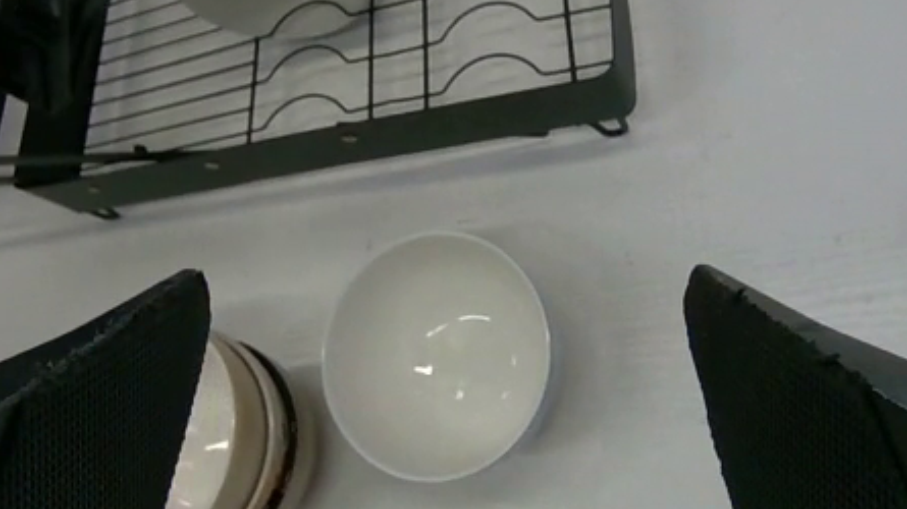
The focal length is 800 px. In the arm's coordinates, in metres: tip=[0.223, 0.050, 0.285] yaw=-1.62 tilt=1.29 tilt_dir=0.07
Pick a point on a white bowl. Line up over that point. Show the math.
White bowl: at (439, 357)
Where the gripper would land: (679, 415)
Offset right in the picture ≈ -0.126 m
Offset up in the picture ≈ 0.037 m
Picture right, in the arm's axes = (cos(yaw), sin(yaw)) = (cos(-1.62), sin(-1.62)) = (-0.049, -0.999)
Picture up, in the arm's axes = (-sin(yaw), cos(yaw)) = (0.999, -0.049)
Move = offset right · picture right + offset up · picture up = -0.126 · (-0.049, -0.999) + 0.037 · (0.999, -0.049) = (0.043, 0.124) m
Goal = tip + move = (0.223, 0.050) + (0.043, 0.124) = (0.266, 0.174) m
Distance to move = √(0.043² + 0.124²) = 0.131 m
Lined up before moving (within 0.02 m)? 0.131 ≥ 0.02, so no
